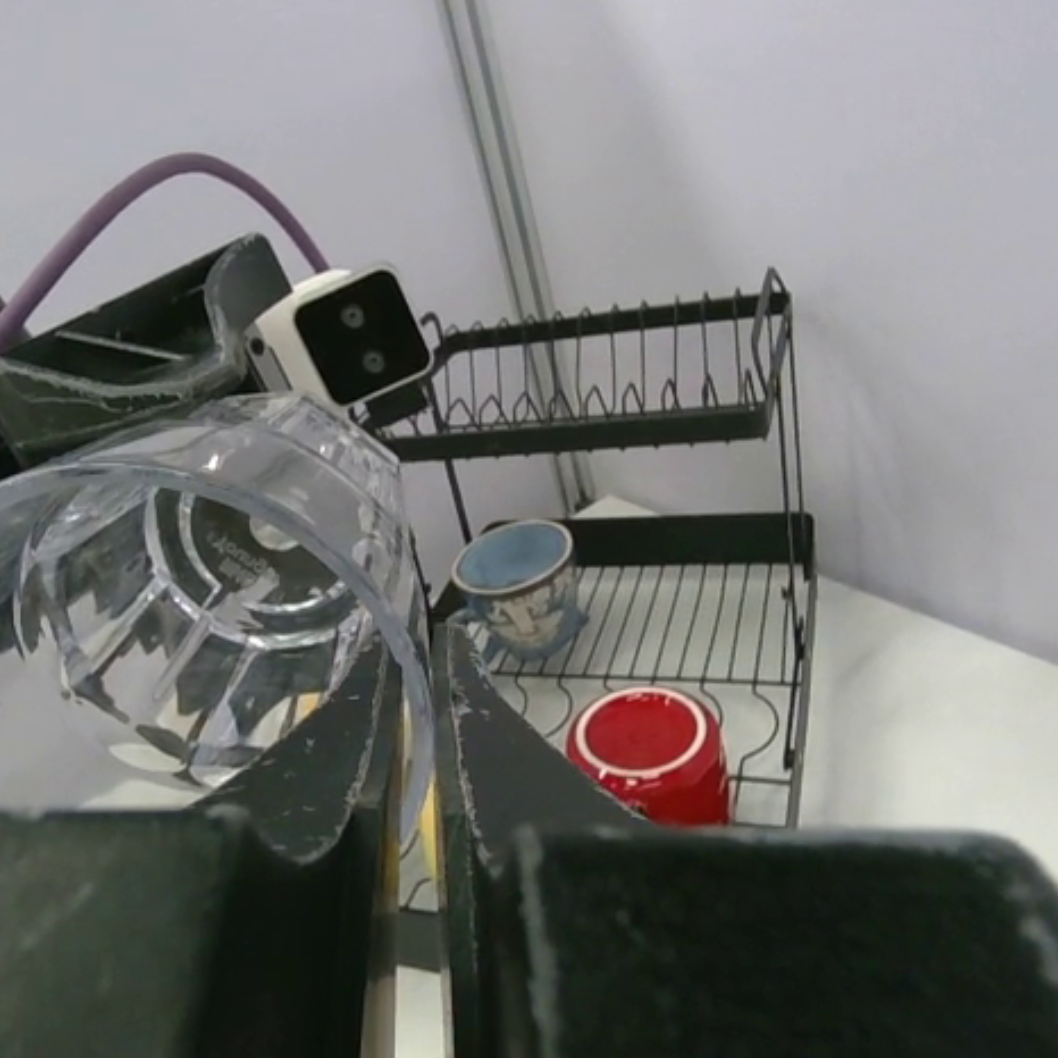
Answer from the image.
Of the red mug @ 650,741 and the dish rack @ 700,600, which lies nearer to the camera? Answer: The red mug.
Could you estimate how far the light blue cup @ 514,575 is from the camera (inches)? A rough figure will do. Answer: Roughly 26 in.
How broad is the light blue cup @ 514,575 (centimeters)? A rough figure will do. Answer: Roughly 9 cm.
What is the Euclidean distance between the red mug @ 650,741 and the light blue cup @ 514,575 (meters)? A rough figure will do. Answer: Roughly 0.21 m.
